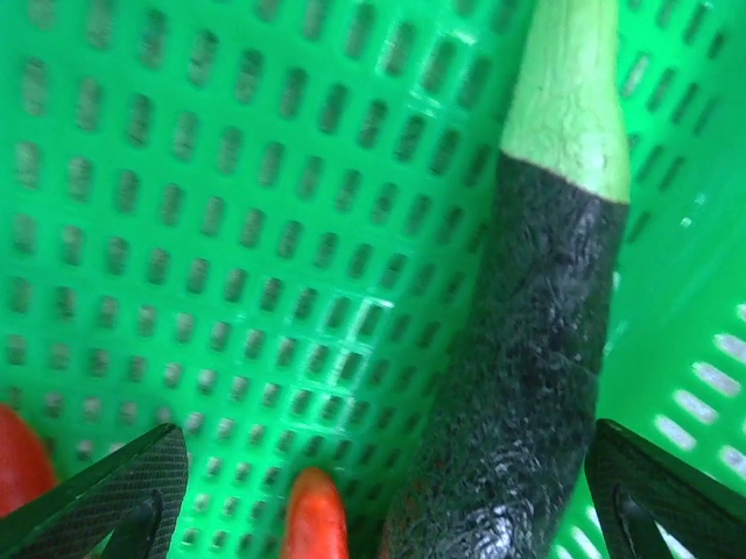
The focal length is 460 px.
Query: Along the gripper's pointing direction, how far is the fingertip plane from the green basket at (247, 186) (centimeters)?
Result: Around 1.1 centimetres
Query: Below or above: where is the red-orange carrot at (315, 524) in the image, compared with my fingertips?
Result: Below
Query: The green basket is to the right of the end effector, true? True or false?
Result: False
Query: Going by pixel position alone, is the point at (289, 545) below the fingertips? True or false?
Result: True
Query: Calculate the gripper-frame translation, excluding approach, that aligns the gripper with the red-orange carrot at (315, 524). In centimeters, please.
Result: Left by 1.7 centimetres and down by 2.6 centimetres
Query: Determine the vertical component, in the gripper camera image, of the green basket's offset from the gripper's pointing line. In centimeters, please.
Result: Up by 5.2 centimetres
